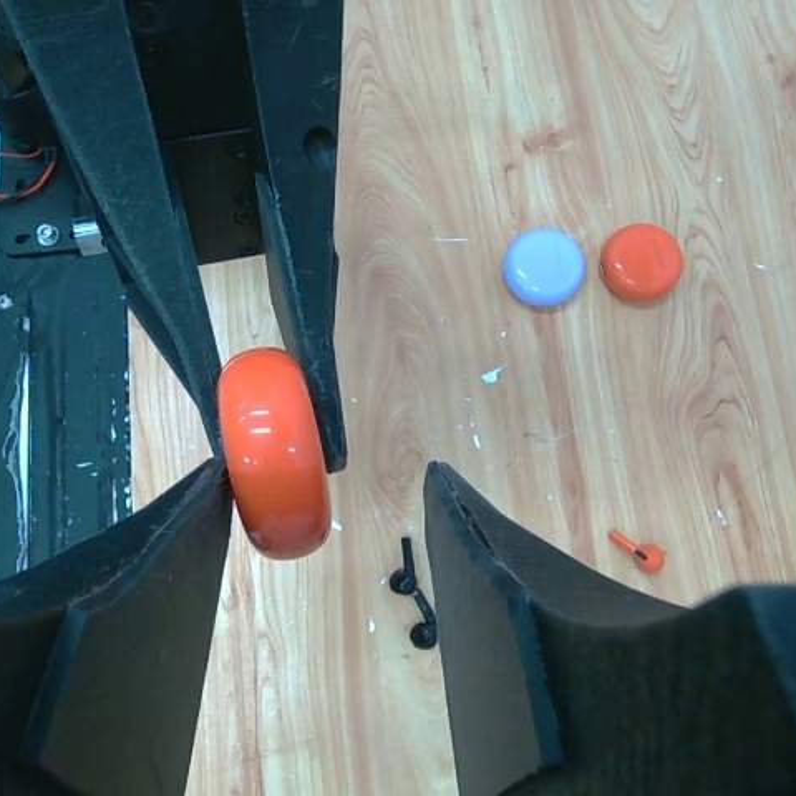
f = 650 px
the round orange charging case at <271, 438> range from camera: 5 inches
